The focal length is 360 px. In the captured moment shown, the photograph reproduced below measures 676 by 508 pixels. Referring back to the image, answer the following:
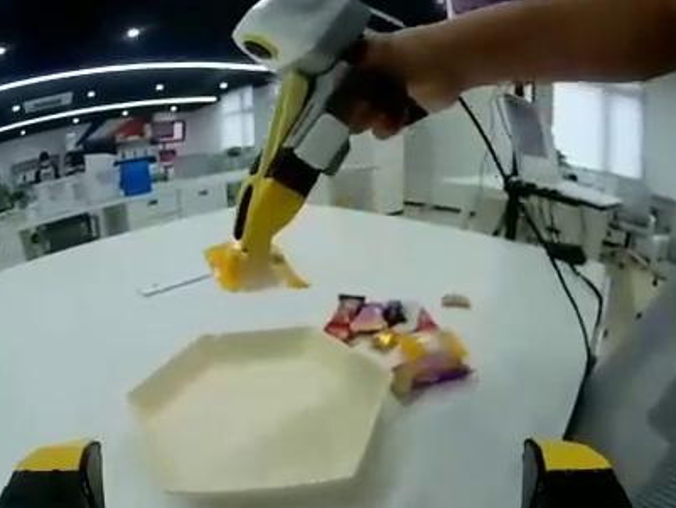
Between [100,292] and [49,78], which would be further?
[49,78]

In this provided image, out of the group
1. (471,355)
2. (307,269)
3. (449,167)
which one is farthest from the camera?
(449,167)

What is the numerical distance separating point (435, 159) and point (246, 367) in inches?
197.91

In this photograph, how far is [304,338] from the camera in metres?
0.358

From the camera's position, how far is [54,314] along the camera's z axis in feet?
1.476

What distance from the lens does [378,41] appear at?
215 millimetres

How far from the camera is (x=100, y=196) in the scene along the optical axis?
6.890ft

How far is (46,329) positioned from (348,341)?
17.90 inches

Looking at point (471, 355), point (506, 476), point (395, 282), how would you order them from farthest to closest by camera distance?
point (395, 282) → point (471, 355) → point (506, 476)

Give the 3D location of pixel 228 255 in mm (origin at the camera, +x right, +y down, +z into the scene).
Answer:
(-72, 0, 227)

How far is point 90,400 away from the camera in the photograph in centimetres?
26.9

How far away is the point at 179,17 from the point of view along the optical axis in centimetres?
354.1

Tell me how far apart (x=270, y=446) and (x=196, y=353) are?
5.26 inches

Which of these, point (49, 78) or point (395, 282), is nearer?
point (395, 282)

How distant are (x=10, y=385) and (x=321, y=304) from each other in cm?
43.3

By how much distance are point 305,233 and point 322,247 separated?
13.1 centimetres

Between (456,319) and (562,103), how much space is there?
4445 millimetres

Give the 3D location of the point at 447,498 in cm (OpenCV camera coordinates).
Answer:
(7.9, 16.1, 19.1)

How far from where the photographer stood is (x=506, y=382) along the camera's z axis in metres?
0.312

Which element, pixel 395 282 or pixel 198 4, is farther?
pixel 198 4

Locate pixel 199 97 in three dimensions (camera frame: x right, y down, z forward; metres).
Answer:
(-2.512, -3.033, 5.915)

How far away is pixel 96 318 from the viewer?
44.2 centimetres

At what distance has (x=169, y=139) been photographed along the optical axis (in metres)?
4.877
